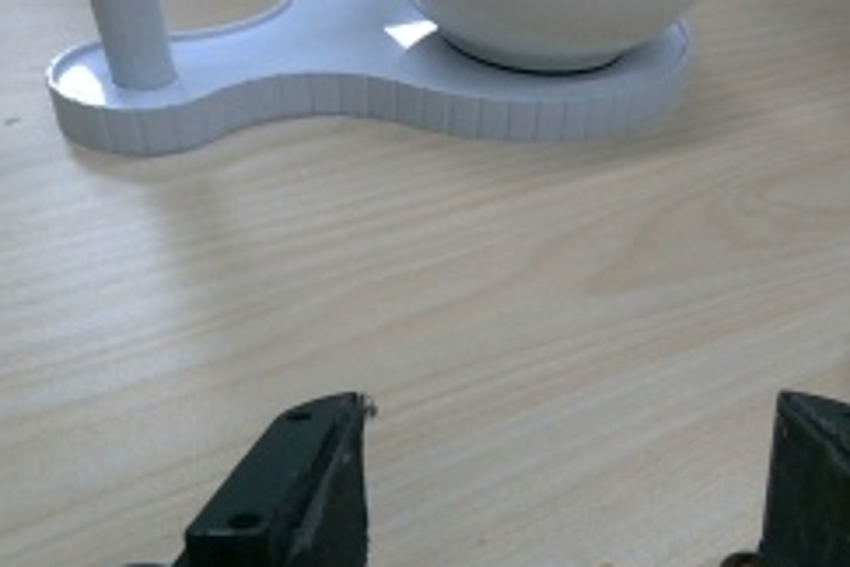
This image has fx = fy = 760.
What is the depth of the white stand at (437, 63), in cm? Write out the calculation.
Actual size ≈ 22.5 cm
Edge pixels: (50, 63), (683, 63)
Size in the image = 683 − 50 = 633 px
Distance = focal length × actual size ÷ size in the image = 760 × 22.5 ÷ 633 = 27.0 cm
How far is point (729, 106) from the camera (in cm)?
30.7
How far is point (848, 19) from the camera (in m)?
0.392
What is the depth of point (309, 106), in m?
0.264
